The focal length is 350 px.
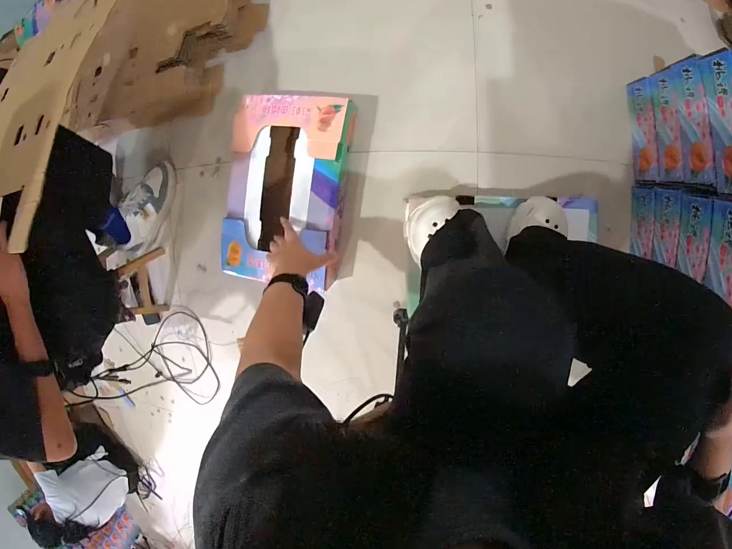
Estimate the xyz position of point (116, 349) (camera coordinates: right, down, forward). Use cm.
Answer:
(-93.0, 28.3, 102.3)

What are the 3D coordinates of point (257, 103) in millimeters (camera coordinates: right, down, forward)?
(-236, -353, 644)

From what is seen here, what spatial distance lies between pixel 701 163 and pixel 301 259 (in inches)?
29.82

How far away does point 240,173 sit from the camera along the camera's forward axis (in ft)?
2.250

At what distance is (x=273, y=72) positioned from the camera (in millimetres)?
714

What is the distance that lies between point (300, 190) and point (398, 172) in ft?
0.706

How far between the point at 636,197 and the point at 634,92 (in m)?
0.257

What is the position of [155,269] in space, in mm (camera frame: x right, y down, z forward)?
(-626, -9, 896)

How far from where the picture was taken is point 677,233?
485 millimetres

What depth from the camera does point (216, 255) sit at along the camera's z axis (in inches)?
33.25

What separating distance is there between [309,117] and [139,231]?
21.98 inches

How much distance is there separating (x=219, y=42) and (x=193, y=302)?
69.3 centimetres

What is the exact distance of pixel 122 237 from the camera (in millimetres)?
747

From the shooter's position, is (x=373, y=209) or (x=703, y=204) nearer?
(x=703, y=204)

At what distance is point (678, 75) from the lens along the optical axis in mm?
363

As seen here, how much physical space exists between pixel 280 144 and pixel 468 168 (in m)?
0.418

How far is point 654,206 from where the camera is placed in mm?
557

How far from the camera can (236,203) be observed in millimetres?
704

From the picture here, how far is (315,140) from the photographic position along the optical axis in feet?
2.102

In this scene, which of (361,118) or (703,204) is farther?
(361,118)
